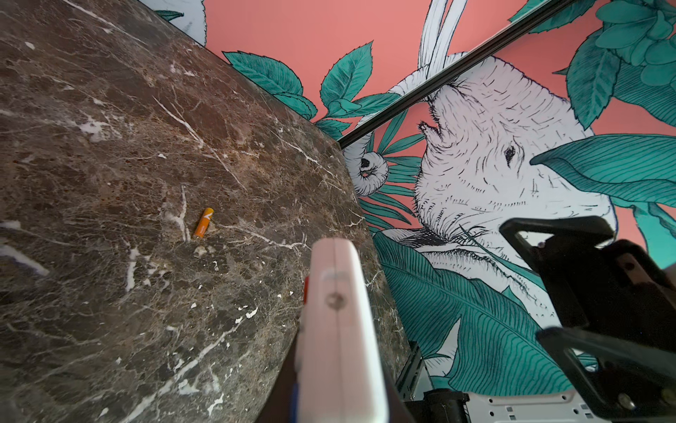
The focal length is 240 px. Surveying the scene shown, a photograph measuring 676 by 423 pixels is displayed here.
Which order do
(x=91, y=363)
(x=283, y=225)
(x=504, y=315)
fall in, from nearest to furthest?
(x=91, y=363)
(x=283, y=225)
(x=504, y=315)

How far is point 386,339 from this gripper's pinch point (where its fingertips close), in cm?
60.5

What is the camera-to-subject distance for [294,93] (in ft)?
2.269

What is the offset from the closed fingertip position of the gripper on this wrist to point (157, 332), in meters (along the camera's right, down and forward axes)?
(-0.165, 0.065, 0.133)

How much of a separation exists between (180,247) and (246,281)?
0.319ft

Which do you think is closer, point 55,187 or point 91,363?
point 91,363

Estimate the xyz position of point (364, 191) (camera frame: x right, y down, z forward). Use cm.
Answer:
(13.2, -4.5, 93.5)

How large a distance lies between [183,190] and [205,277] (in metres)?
0.108

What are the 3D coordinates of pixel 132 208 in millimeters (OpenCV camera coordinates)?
(-209, 5, 249)

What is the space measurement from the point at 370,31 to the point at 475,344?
872 millimetres

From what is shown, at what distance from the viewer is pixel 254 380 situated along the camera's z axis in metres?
0.286

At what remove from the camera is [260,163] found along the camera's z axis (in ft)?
1.509

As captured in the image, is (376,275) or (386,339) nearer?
(386,339)

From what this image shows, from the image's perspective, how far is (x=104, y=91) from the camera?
0.889 feet

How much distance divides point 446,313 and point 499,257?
0.750 feet

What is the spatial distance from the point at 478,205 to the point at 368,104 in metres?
0.481

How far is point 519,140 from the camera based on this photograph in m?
0.700

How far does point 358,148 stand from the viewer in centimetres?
97.1

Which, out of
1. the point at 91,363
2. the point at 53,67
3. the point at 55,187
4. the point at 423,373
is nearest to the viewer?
the point at 91,363

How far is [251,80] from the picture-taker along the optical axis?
0.602m

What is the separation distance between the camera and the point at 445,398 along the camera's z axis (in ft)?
1.451

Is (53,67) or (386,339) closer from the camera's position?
(53,67)

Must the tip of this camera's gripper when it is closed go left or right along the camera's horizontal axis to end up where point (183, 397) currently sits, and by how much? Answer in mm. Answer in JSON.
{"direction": "left", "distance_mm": 138}

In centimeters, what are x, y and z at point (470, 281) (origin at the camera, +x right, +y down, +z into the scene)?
(42.9, 22.3, 72.7)

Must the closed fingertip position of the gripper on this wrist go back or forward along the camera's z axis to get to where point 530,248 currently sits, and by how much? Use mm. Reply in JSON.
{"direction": "forward", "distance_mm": 122}

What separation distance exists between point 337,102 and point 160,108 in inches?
21.95

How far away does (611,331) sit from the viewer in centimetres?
18.0
